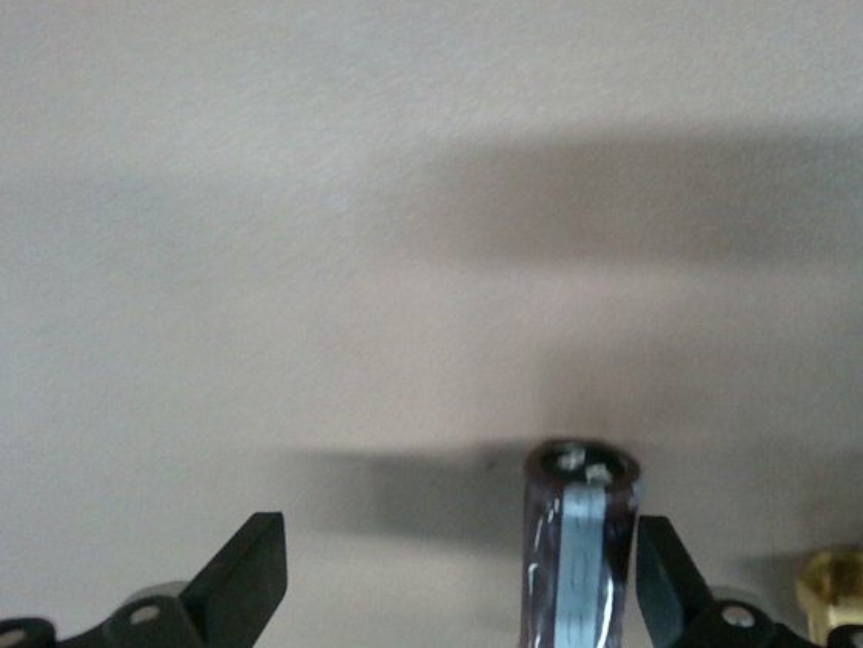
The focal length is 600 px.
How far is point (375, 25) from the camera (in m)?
0.145
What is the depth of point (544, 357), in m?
0.159
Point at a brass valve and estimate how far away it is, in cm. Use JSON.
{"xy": [848, 585], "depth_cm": 14.9}
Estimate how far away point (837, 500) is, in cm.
15.8
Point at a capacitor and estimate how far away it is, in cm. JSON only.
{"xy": [583, 483], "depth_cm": 13.8}
